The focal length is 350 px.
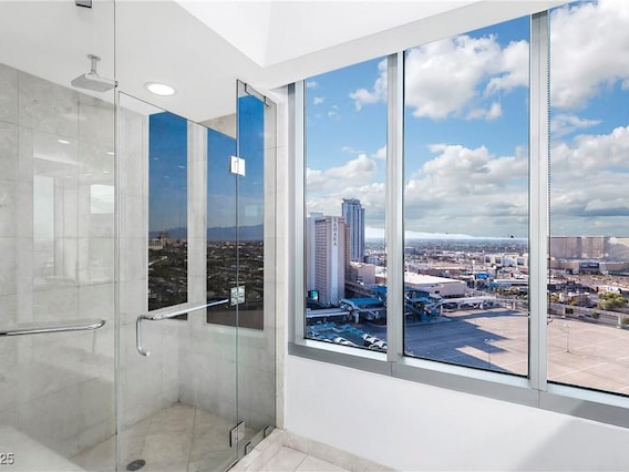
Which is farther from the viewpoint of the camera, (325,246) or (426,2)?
(325,246)

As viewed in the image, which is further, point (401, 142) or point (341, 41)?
point (401, 142)

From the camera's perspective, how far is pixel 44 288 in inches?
62.9

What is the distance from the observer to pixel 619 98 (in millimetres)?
1541

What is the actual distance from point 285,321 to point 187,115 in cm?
139

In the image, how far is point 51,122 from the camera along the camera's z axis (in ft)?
5.21

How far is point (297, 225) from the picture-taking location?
232 cm

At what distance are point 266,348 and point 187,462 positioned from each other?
2.40 feet

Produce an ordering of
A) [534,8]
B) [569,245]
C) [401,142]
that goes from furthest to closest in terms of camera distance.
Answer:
[401,142] → [569,245] → [534,8]

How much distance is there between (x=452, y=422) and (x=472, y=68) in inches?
72.3

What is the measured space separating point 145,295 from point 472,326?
1707 millimetres

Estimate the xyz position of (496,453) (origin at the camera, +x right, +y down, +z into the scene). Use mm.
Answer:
(868, 1039, 1676)

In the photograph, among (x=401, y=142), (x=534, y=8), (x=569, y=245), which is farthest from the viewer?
(x=401, y=142)

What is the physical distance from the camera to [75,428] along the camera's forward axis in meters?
1.74

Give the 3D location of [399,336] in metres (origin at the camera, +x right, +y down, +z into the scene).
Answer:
(0.49, 0.58, 2.01)

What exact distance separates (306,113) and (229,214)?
87 cm

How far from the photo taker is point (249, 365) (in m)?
2.16

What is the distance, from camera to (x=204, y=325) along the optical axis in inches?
76.2

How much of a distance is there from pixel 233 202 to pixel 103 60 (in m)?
0.91

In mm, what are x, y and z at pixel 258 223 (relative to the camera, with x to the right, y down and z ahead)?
(-358, -81, 2194)

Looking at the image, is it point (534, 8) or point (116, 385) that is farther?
point (116, 385)

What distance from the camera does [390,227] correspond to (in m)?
2.02

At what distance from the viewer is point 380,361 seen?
6.56 ft
